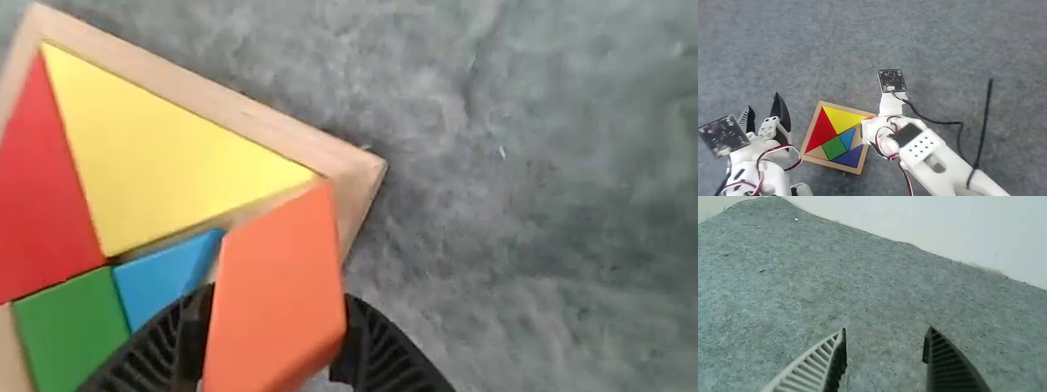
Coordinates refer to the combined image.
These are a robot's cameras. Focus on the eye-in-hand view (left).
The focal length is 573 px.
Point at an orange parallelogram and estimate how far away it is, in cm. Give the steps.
Position in the image: (266, 296)
Edge pixels: (212, 316), (343, 334)
Apparent span = sqrt((343 - 212)^2 + (334 - 316)^2) = 132 px
True span ≈ 2.6 cm
Distance = focal length * true span / apparent span = 573 * 2.6 / 132 = 11.3 cm
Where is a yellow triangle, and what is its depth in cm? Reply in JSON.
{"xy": [156, 162], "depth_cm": 16.7}
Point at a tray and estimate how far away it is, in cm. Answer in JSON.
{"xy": [361, 186], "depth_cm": 15.0}
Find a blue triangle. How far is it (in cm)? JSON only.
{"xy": [164, 277], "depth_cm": 16.5}
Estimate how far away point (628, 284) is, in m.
0.141
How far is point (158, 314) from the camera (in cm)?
11.6
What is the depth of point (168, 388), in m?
0.097
